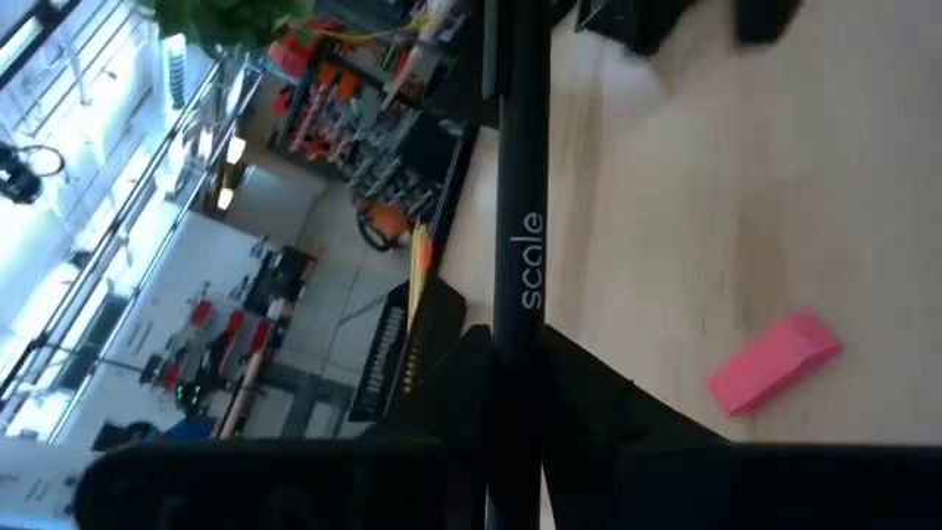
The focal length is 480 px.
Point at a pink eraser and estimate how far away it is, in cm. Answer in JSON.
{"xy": [797, 345], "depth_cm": 18.6}
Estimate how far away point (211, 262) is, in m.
4.008
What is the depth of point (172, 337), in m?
3.782
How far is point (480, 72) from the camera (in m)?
0.540
